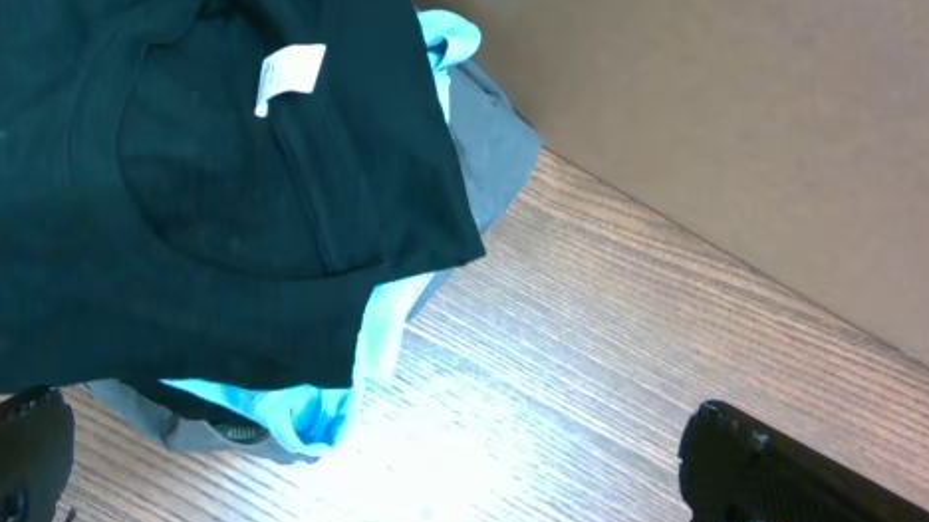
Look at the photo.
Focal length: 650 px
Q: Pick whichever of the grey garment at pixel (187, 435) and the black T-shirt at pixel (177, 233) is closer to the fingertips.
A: the black T-shirt
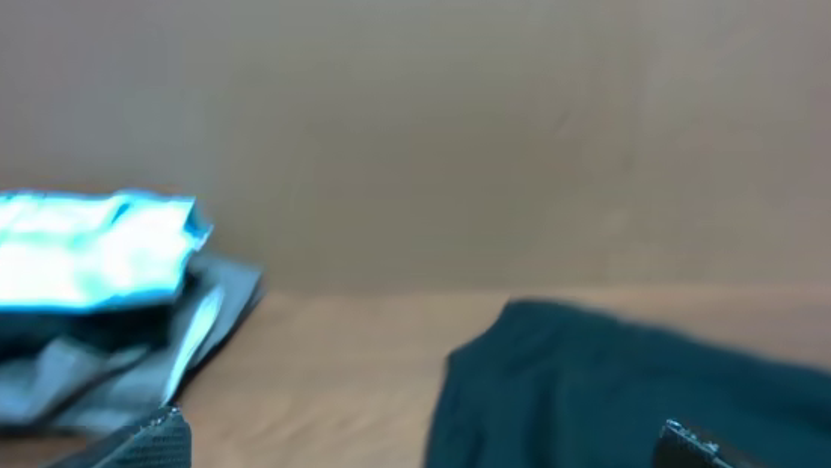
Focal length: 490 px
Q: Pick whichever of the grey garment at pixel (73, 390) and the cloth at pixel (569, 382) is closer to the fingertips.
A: the grey garment
